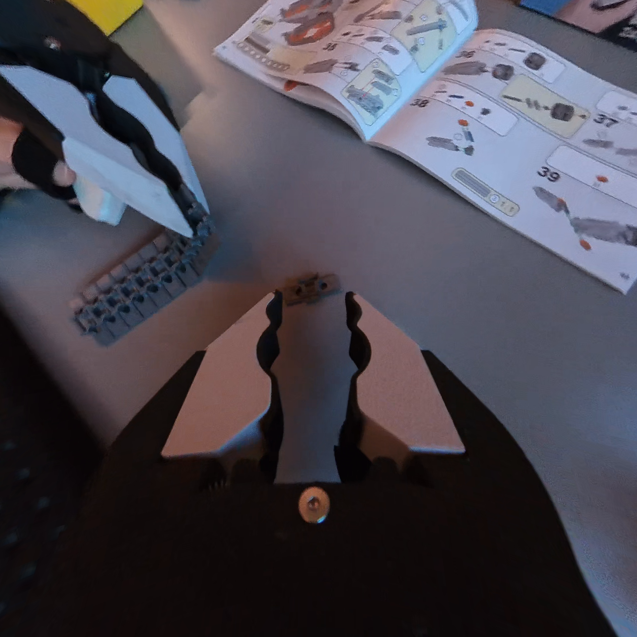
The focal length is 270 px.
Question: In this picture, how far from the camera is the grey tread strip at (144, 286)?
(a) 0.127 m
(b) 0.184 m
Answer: (b) 0.184 m

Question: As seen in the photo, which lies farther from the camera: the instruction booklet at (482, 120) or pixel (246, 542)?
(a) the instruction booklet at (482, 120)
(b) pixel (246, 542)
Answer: (a) the instruction booklet at (482, 120)

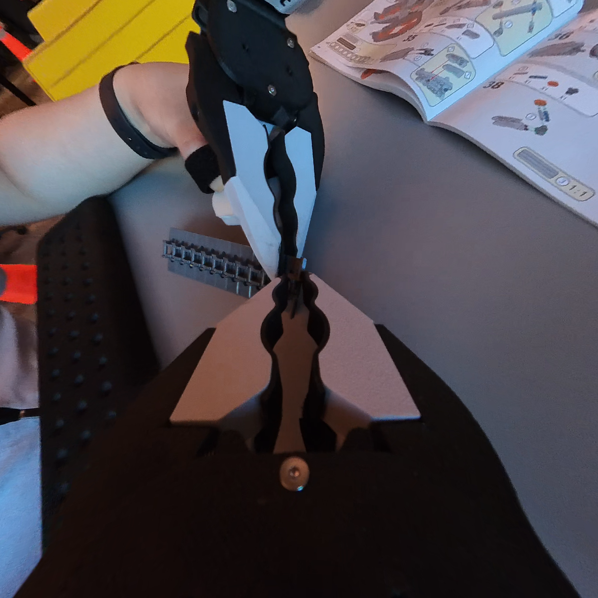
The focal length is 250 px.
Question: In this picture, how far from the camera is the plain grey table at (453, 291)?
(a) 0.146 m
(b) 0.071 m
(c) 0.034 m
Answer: (a) 0.146 m

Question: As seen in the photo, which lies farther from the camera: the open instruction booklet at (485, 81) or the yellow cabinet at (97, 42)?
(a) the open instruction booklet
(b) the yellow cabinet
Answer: (b) the yellow cabinet

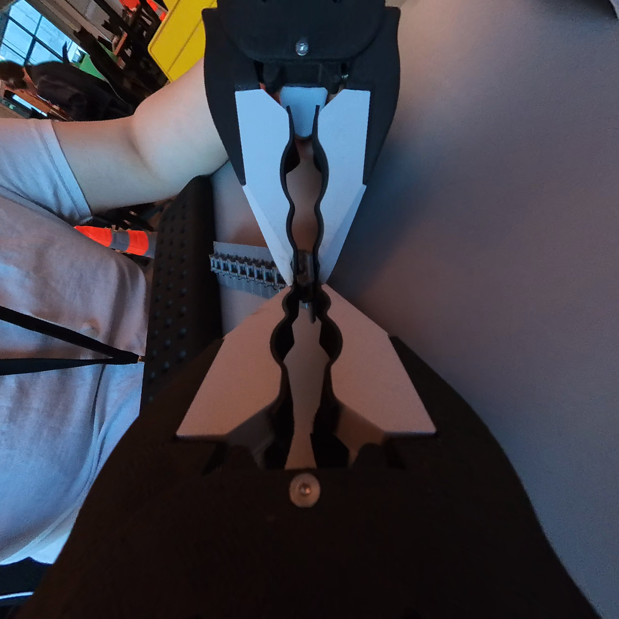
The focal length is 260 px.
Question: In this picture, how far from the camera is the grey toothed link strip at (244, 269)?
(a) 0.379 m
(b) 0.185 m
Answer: (b) 0.185 m

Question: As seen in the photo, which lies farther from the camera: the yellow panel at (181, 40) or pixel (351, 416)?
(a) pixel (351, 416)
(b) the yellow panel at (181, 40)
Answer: (b) the yellow panel at (181, 40)

